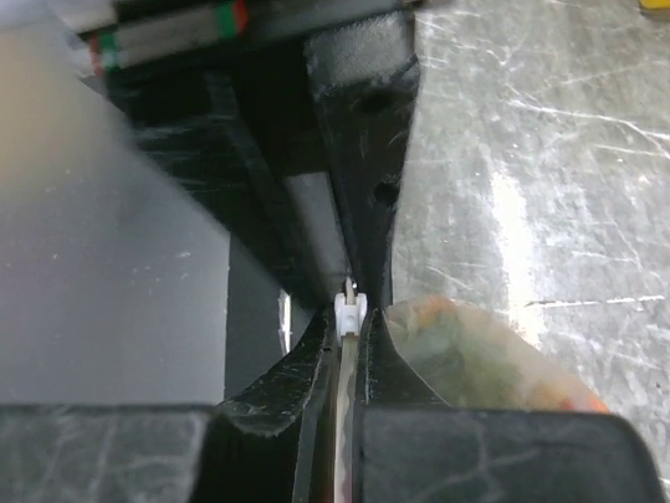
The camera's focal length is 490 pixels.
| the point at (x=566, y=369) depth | 358 mm |
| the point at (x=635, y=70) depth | 434 mm |
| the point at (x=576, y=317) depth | 370 mm |
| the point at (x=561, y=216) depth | 401 mm |
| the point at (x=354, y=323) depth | 128 mm |
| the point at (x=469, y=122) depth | 452 mm |
